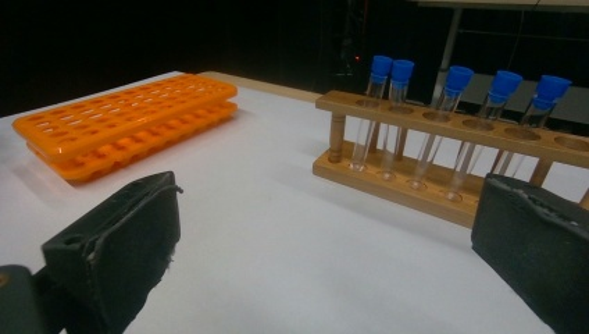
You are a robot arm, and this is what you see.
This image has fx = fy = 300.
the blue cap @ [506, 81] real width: 0.6 in.
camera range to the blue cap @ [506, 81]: 8.2 in.
